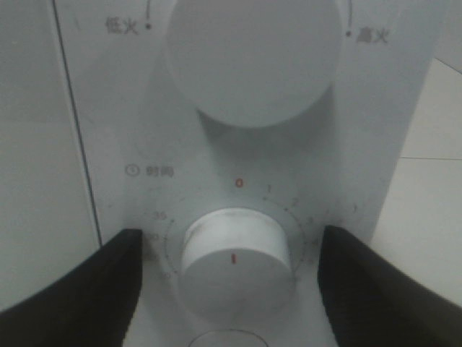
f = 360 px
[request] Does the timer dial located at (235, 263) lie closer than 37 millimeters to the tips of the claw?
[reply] yes
